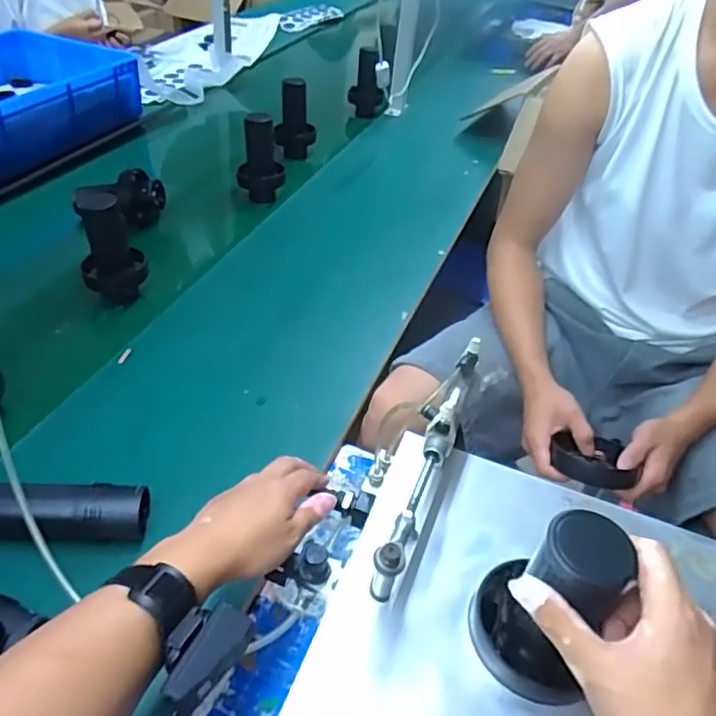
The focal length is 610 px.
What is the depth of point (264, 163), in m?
1.17
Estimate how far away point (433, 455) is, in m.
0.51
